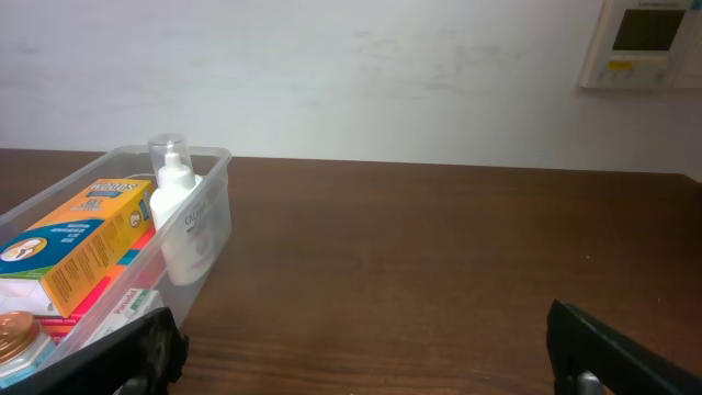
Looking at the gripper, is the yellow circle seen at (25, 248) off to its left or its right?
The yellow circle seen at (25, 248)? left.
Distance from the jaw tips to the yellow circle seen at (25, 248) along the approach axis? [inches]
Still 6.0 inches.
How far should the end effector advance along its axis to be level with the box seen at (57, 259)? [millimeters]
About 142 millimeters, forward only.
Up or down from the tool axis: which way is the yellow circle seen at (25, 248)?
Move down.
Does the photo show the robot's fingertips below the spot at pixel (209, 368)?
No.
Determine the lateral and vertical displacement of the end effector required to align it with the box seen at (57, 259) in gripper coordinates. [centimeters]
It's 21.3 centimeters left and 7.8 centimeters down.
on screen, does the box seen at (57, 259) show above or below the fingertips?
In the image, the box seen at (57, 259) is above the fingertips.
